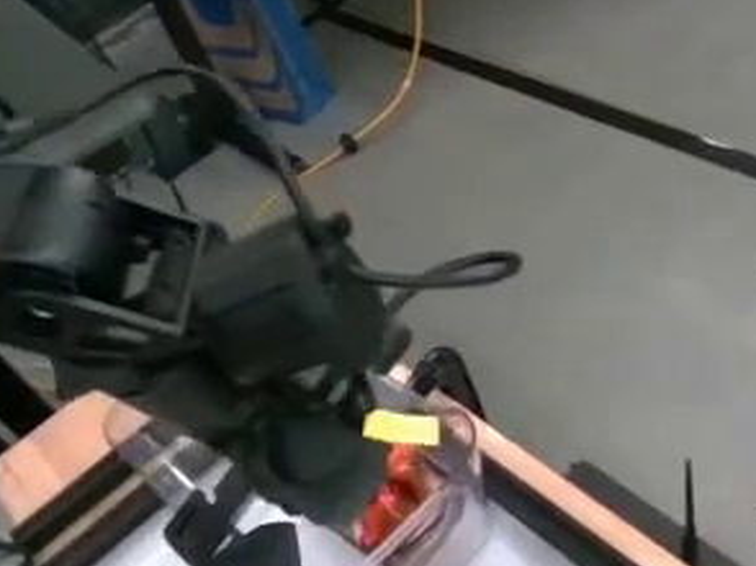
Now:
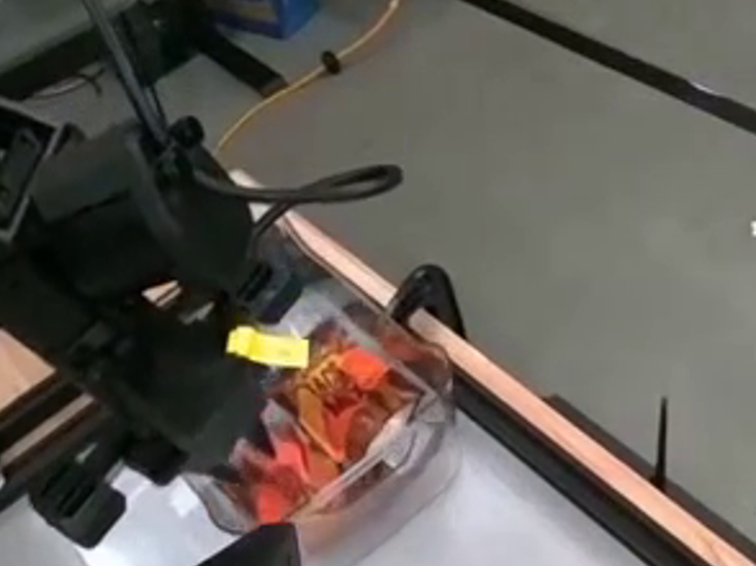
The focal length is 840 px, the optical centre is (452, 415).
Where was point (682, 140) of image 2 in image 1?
[696, 194]
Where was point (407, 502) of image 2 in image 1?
out of view
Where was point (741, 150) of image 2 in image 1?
[755, 200]
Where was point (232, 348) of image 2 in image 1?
moved
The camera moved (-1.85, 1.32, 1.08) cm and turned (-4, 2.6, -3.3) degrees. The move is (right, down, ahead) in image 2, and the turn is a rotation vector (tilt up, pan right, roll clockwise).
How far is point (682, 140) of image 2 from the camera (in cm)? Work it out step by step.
In image 1: (696, 194)
Lens distortion: small
With the camera's turn undone = (696, 194) rotated by (4, -2.6, 3.3) degrees = (674, 147)
Disparity in x = 674 - 682 = -8 px, too small to triangulate
Depth by eye ≈ 199.7 cm
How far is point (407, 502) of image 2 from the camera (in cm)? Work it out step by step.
In image 1: out of view, so can't triangulate
Depth by eye ≈ 57.1 cm
